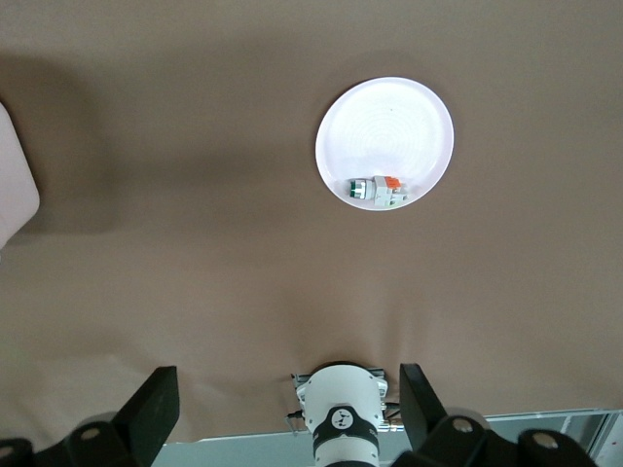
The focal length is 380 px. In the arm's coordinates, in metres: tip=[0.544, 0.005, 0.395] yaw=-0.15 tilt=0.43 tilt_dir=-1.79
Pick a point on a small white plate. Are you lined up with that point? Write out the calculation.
Small white plate: pixel (387, 126)
Spot straight below the gripper: (310, 125)
Error right in the image ≈ 0.103 m
Error up in the image ≈ -0.002 m
Image right, in the arm's axes = (cos(yaw), sin(yaw)) = (cos(-0.15), sin(-0.15)) = (0.989, -0.149)
Image up, in the arm's axes = (-sin(yaw), cos(yaw)) = (0.149, 0.989)
Move = error right * image right + error up * image up = 0.103 * (0.989, -0.149) + (-0.002) * (0.149, 0.989) = (0.102, -0.017) m
Goal = tip + move = (0.544, 0.005) + (0.102, -0.017) = (0.646, -0.012) m
Distance to move = sqrt(0.102^2 + (-0.017)^2) = 0.103 m
Lined up (within 0.02 m)? 0.103 >= 0.02, so no
